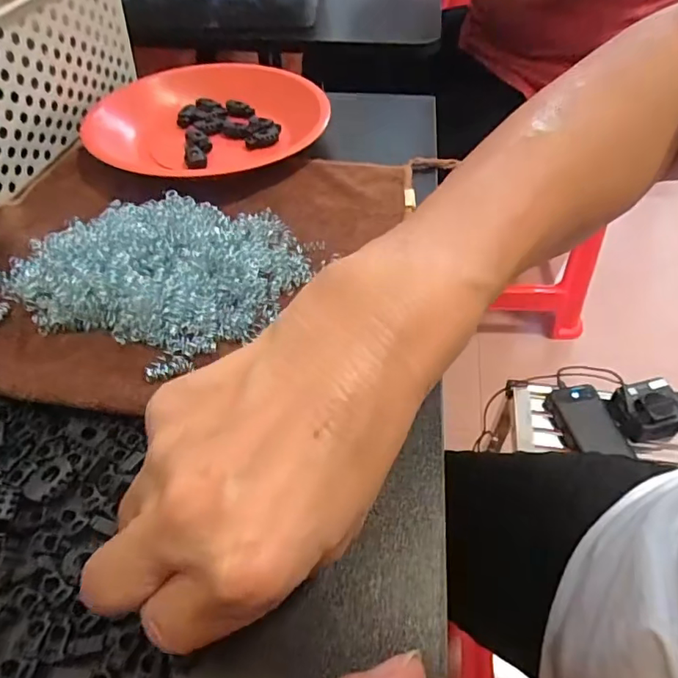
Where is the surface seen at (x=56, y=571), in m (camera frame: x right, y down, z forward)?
(-0.117, 0.096, 0.212)

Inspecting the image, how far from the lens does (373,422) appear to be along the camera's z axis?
163 millimetres

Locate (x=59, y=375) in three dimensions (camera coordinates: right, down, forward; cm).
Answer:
(-14.1, 1.8, 25.9)

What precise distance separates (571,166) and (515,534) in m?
0.385

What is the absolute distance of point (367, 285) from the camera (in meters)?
0.174

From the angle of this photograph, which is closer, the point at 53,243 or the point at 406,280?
the point at 406,280

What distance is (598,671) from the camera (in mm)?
279

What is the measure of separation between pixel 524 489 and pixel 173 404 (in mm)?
422

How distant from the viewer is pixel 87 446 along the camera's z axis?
24.8 cm

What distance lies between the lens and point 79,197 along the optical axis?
391 millimetres

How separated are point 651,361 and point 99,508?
2.602ft

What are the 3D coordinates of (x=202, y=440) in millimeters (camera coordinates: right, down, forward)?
(-42, 31, 157)

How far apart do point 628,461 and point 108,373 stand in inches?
17.35

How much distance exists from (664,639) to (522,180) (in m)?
0.230

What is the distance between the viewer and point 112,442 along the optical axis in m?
0.250

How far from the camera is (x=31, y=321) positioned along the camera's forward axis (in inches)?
11.09

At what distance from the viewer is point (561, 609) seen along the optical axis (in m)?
0.346

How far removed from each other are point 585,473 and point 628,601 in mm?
214

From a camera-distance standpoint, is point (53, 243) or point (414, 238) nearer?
point (414, 238)

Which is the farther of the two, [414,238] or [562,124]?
[562,124]

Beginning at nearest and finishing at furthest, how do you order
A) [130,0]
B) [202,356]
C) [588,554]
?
[202,356] < [588,554] < [130,0]

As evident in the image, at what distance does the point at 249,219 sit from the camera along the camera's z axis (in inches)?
13.81

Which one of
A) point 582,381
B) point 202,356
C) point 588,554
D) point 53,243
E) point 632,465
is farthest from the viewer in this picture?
point 582,381
